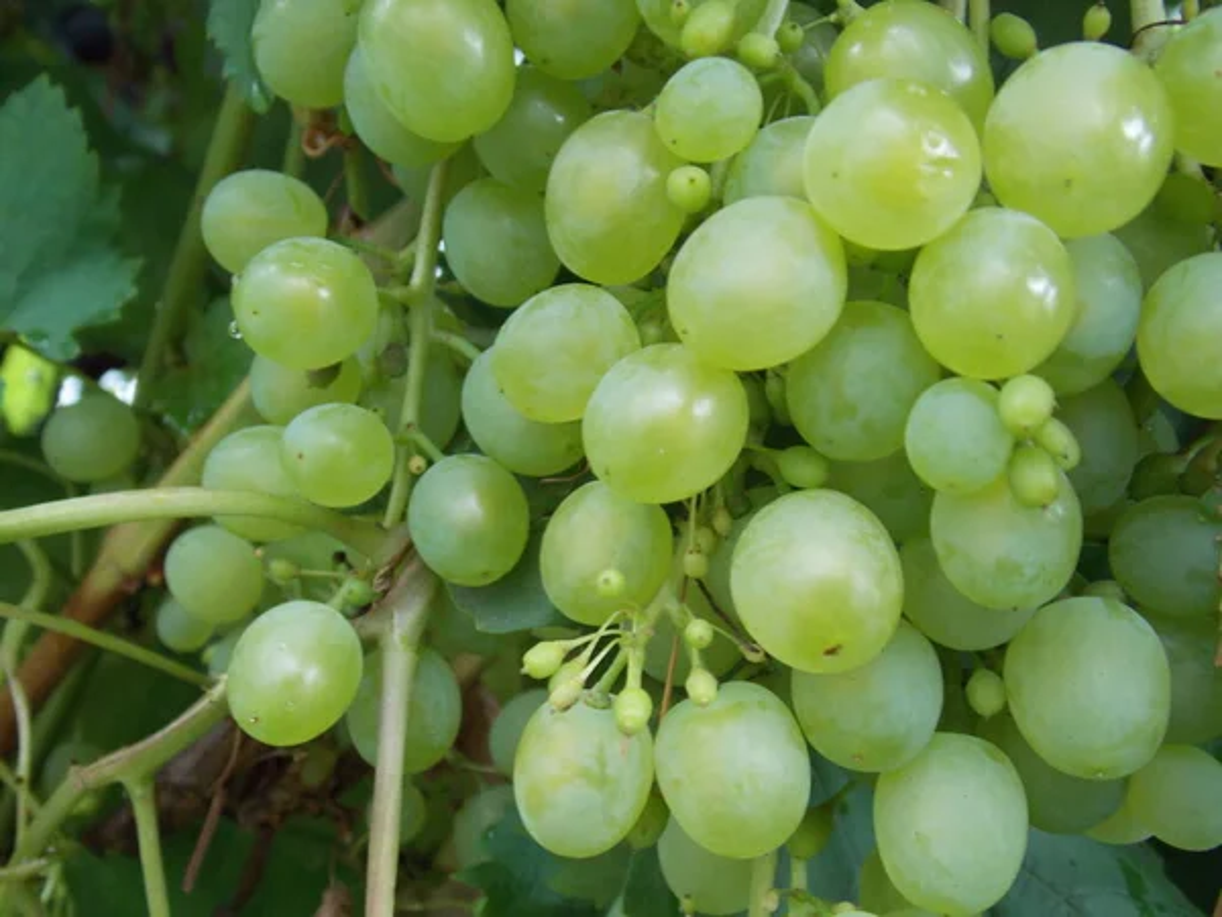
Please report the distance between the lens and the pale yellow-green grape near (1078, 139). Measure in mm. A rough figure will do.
Looks like 187 millimeters.
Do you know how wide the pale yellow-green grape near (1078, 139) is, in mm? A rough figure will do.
That'd be about 19 millimeters.
